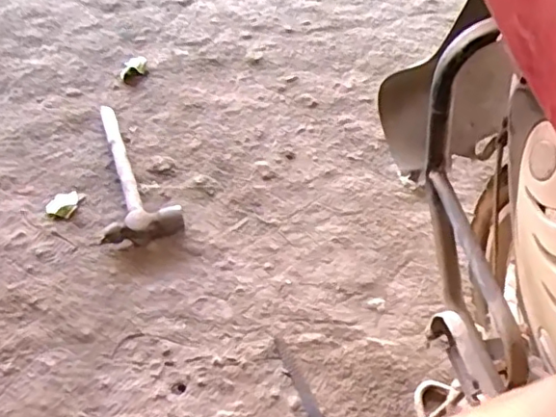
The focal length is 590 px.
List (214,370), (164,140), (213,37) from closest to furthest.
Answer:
(214,370) < (164,140) < (213,37)

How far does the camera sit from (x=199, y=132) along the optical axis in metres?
1.059

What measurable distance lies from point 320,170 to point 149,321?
0.378 m

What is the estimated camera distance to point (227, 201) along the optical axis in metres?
0.989

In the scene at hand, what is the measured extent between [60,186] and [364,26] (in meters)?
0.676

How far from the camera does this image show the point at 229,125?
3.510ft

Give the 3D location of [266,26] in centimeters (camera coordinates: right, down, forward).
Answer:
(-2.4, -37.3, 121.3)

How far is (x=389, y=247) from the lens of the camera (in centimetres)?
93.5

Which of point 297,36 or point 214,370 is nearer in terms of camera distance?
point 214,370

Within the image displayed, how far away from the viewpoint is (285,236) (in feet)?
3.129

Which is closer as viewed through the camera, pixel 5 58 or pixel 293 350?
pixel 293 350

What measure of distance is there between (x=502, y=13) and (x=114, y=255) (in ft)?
2.462

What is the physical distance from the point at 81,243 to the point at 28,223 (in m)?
0.100

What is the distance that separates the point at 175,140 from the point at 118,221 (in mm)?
187

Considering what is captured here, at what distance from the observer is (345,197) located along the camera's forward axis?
3.245ft

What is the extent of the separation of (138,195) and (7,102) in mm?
337

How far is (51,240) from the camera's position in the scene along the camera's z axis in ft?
3.150

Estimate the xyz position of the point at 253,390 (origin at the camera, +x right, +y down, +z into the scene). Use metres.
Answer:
(-0.033, 0.250, 0.815)

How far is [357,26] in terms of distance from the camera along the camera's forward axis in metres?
1.219

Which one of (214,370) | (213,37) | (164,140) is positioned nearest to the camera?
(214,370)

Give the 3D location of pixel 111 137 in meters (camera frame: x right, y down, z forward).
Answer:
(-0.288, -0.123, 1.024)

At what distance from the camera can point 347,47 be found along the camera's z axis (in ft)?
3.881
